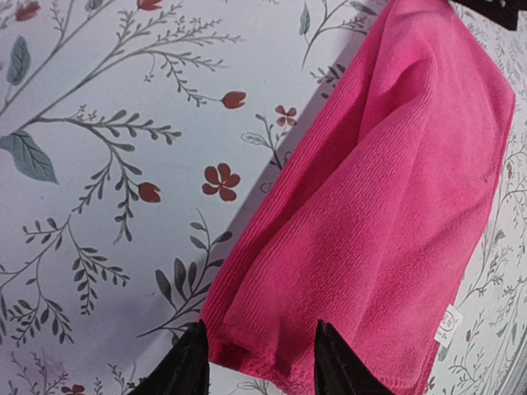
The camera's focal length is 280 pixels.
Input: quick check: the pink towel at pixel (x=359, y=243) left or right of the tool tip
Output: Should be right.
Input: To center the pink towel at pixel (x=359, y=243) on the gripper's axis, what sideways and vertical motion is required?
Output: You'd move 0.038m to the right and 0.024m up.
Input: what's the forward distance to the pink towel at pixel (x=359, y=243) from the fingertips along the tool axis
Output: About 0.024m, forward only.
